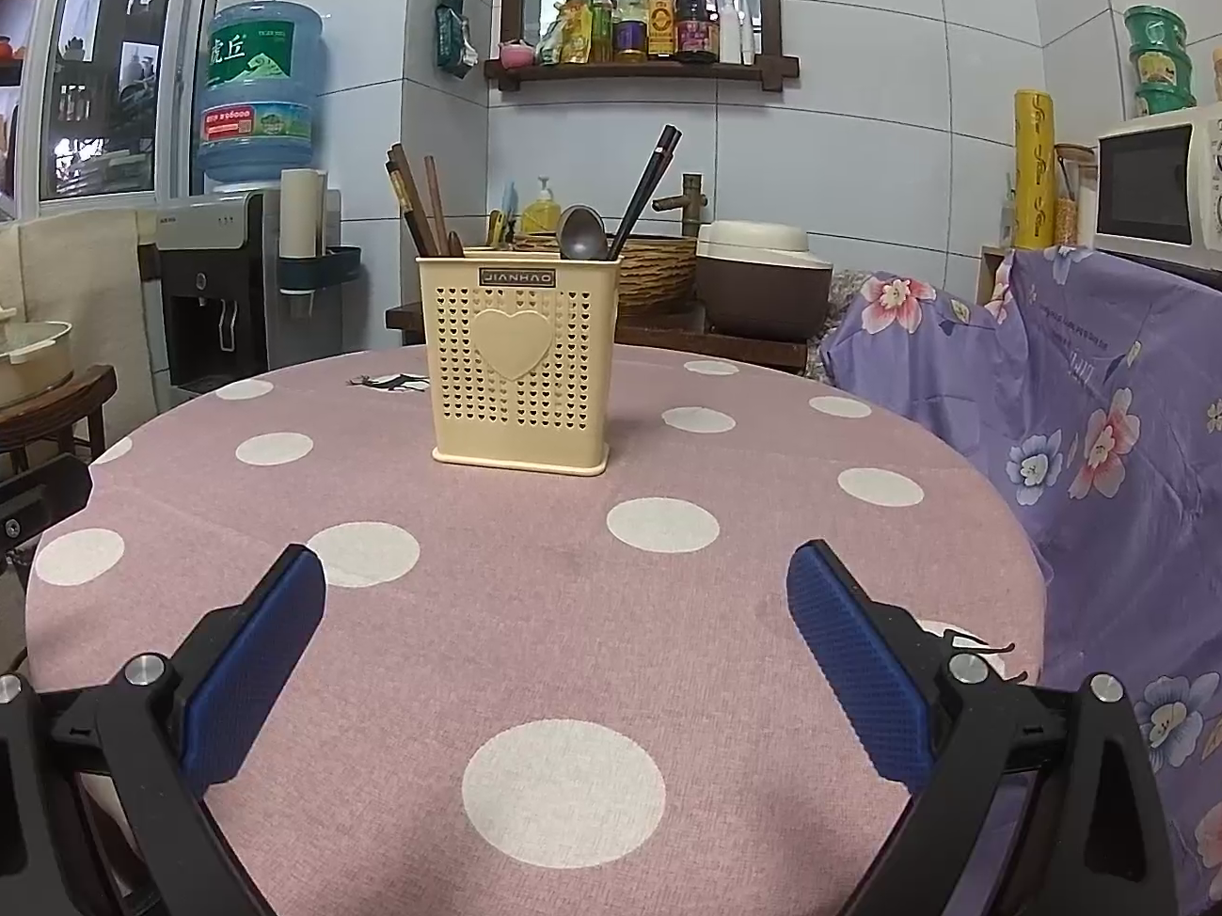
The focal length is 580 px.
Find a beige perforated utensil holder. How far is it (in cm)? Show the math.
Position in the image: (518, 366)
Edge pixels: (505, 466), (519, 253)
Size in the image = √((519 − 505)² + (466 − 253)²) = 213 px
Real size ≈ 15.7 cm
Distance = focal length × real size / size in the image = 580 × 15.7 / 213 = 42.8 cm
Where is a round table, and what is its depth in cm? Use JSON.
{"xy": [555, 640], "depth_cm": 24.9}
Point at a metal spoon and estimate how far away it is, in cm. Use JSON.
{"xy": [581, 232], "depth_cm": 41.5}
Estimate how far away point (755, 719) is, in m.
0.195
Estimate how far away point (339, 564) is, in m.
0.298
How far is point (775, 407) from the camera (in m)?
0.575
